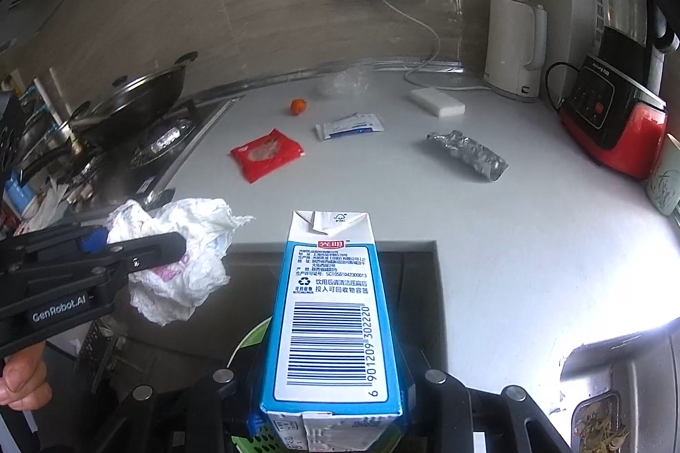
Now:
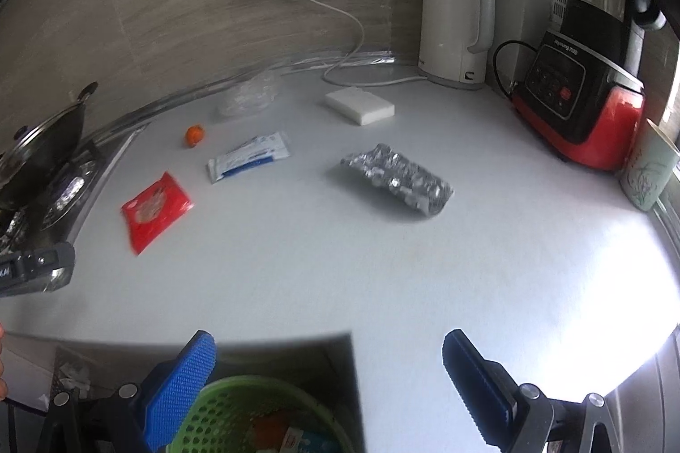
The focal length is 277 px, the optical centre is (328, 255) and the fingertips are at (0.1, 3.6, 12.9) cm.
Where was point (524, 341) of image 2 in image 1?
[558, 277]
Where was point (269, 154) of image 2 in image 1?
[368, 126]
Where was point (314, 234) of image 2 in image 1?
[407, 181]
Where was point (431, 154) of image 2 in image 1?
[494, 143]
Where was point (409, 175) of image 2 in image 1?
[476, 153]
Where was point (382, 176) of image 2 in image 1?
[457, 151]
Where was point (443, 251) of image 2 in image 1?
[500, 204]
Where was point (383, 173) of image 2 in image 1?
[457, 150]
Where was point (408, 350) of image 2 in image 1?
[474, 261]
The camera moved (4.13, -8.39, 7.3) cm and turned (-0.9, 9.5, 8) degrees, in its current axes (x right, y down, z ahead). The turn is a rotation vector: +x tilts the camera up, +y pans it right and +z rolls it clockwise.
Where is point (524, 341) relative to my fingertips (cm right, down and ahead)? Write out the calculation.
Same point in image 1: (558, 277)
Lens distortion: too large to triangulate
Estimated depth ≈ 17.1 cm
Right of the camera ≈ 15.6 cm
Down from the camera ≈ 6.8 cm
From the fingertips = (right, down, depth) - fingertips = (15.6, 6.8, 17.1) - (0.1, 3.6, 12.9) = (15.5, 3.2, 4.2) cm
Between the fingers? no
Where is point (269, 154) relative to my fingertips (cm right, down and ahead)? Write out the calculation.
Same point in image 1: (368, 126)
Lens distortion: too large to triangulate
Estimated depth ≈ 32.5 cm
Right of the camera ≈ -7.4 cm
Down from the camera ≈ -12.8 cm
From the fingertips = (right, down, depth) - fingertips = (-7.4, -12.8, 32.5) - (0.1, 3.6, 12.9) = (-7.5, -16.4, 19.6) cm
Between the fingers? no
